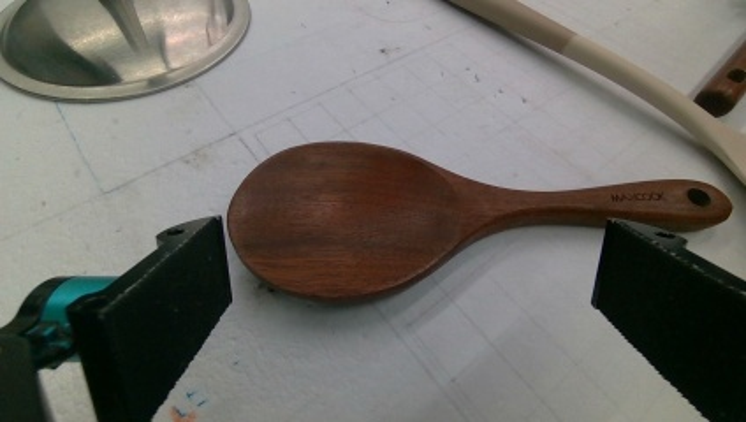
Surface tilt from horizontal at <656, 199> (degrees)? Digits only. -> 0
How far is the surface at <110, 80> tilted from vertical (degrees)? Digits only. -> 86
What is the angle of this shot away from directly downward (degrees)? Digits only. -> 34
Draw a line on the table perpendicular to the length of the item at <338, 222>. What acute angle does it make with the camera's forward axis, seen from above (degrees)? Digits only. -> 3
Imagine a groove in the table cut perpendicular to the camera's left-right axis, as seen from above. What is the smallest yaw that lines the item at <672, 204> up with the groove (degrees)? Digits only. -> 83
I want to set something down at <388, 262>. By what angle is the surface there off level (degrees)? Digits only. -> 8
